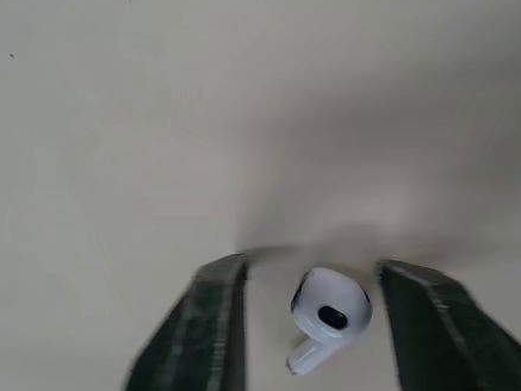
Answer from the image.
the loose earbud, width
0.6 inches
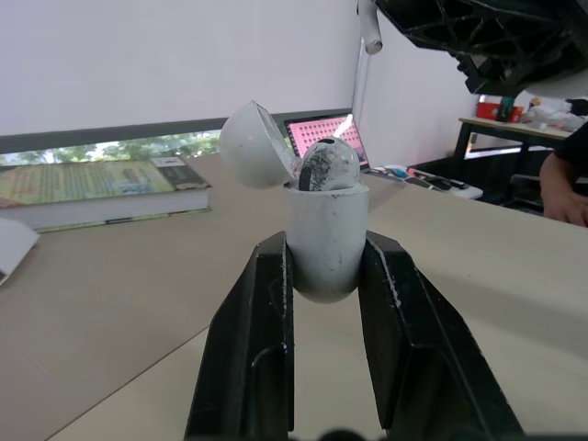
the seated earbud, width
0.5 inches
